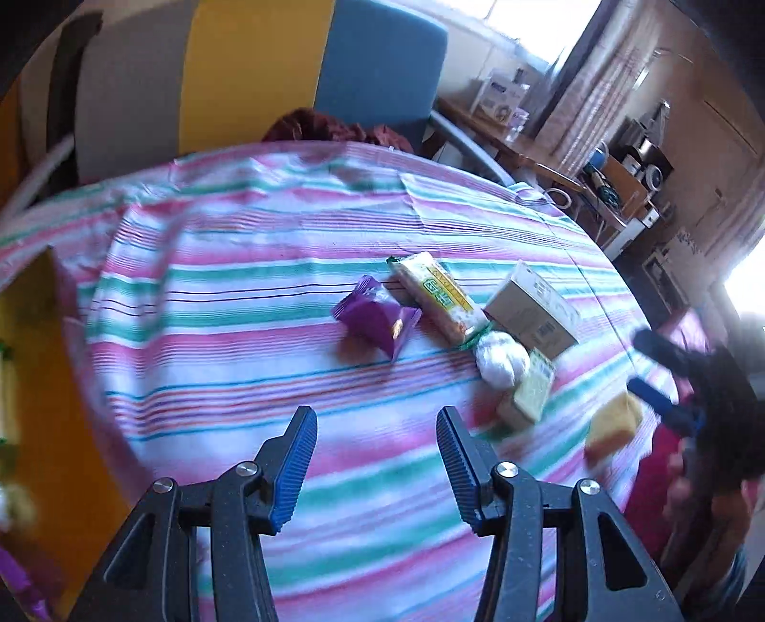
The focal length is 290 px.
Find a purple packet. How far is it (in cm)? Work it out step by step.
Location: (378, 318)
Edge pixels: (362, 338), (392, 296)
Apparent size = √((392 − 362)² + (338 − 296)²) = 52 px
True size ≈ 3.8 cm
Depth = focal length × true size ÷ apparent size = 290 × 3.8 ÷ 52 = 21.2 cm
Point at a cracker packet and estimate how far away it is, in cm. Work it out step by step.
Location: (438, 297)
Edge pixels: (404, 257), (477, 338)
Apparent size = √((477 − 404)² + (338 − 257)²) = 109 px
True size ≈ 9.9 cm
Depth = focal length × true size ÷ apparent size = 290 × 9.9 ÷ 109 = 26.3 cm
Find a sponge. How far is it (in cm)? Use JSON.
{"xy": [615, 424], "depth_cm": 20.1}
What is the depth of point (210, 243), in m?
0.227
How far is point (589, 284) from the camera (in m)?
0.427
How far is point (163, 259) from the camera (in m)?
0.208
